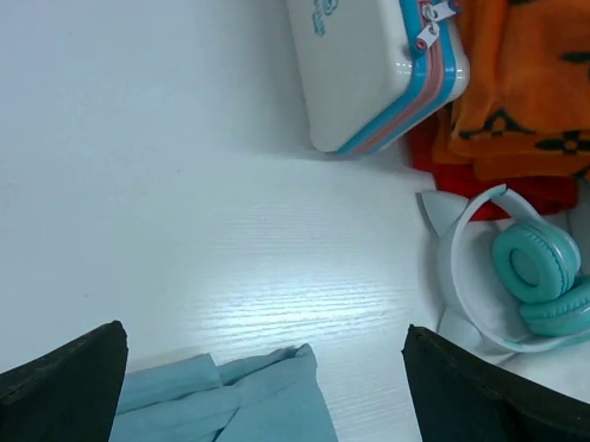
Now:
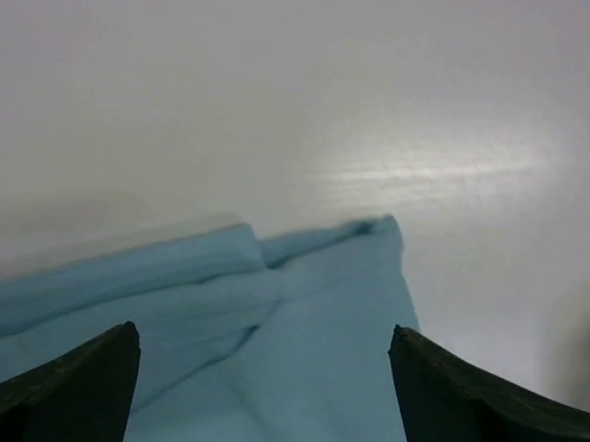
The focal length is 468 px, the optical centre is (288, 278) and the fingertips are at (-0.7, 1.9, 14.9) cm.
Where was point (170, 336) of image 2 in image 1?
[157, 441]
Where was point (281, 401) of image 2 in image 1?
out of view
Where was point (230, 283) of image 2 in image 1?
[200, 397]
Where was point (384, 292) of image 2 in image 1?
[309, 398]
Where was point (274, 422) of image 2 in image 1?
out of view
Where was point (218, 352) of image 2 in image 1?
out of view
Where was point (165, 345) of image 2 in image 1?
out of view
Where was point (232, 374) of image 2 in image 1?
out of view
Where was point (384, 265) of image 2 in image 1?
[307, 378]
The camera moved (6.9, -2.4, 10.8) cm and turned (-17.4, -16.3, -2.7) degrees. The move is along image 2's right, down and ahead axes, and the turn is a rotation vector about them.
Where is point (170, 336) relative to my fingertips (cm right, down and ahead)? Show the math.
Match in image 1: (157, 441)
Lens distortion: small
With the camera's turn undone = (157, 441) rotated by (17.4, 16.3, 2.7) degrees = (294, 286)
Disparity in x = 294 - 170 = 124 px
Pixels from centre = 294 - 288 = 6 px
Depth = (focal length · move right - pixels from centre · move ahead) / disparity = (468 · 6.9 - 6 · 10.8) / 124 = (3229.2 - 64.8) / 124 = 3164.4 / 124 = 25.5 cm
Right of the camera = (x - centre x) · depth / focal length = (170 - 288) · 25.5 / 468 = -6.4 cm
Down from the camera = (y - centre y) · depth / focal length = (336 - 278) · 25.5 / 468 = 3.2 cm
From the fingertips = (right, down, depth) - fingertips = (-6.4, 3.2, 25.5) - (-0.7, 1.9, 14.9) = (-5.7, 1.3, 10.6) cm
Would the fingertips close on that exact spot? no
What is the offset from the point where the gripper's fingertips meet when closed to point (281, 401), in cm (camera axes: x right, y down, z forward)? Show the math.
Match in image 1: out of view, so can't triangulate
Estimated depth ≈ 27.6 cm
Right of the camera = (x - centre x) · depth / focal length = (281 - 288) · 27.6 / 468 = -0.4 cm
Down from the camera = (y - centre y) · depth / focal length = (401 - 278) · 27.6 / 468 = 7.3 cm
From the fingertips = (right, down, depth) - fingertips = (-0.4, 7.3, 27.6) - (-0.7, 1.9, 14.9) = (0.3, 5.4, 12.7) cm
Would the fingertips close on that exact spot? no
